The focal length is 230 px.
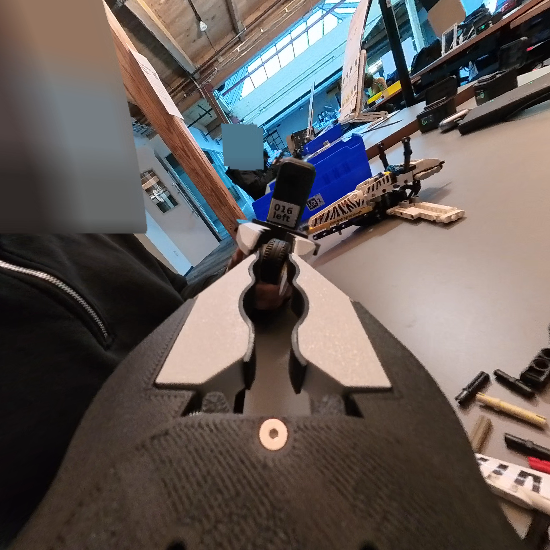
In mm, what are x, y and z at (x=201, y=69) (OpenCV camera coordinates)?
(-1548, -4307, 4843)

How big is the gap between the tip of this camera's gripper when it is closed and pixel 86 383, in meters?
0.182

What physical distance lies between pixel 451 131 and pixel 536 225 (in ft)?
1.489

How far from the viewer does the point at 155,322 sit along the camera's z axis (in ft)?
0.889

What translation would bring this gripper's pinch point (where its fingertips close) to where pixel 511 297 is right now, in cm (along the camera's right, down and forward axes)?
(16.4, 3.0, 0.8)

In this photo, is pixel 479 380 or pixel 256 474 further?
pixel 479 380

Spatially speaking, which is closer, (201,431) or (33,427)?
(201,431)

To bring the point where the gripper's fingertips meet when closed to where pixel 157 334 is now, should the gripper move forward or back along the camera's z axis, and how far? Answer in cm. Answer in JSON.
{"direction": "back", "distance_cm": 7.4}

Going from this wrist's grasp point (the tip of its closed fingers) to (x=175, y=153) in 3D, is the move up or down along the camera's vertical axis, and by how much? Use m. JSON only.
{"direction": "up", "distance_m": 0.920}

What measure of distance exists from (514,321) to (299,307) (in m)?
0.149

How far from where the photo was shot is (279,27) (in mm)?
4771

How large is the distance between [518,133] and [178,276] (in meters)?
0.581

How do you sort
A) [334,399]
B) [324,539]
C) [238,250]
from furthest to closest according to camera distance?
[238,250] → [334,399] → [324,539]

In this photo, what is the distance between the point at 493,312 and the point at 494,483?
0.106 metres

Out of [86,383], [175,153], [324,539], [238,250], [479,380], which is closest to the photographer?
[324,539]

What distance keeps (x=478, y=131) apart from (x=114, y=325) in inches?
26.21

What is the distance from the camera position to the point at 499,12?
161.7 centimetres

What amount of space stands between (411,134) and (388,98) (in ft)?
12.535

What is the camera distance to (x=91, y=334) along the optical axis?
21.2 centimetres

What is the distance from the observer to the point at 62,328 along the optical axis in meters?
0.192

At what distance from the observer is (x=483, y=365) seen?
0.137 m

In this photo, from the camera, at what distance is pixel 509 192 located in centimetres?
24.8

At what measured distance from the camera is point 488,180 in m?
0.287

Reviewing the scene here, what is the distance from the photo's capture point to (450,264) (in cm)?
21.3

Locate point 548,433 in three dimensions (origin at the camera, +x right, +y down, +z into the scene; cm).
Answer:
(12.3, 7.1, 10.4)

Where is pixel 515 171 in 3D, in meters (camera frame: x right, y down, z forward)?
(0.285, -0.123, 0.274)
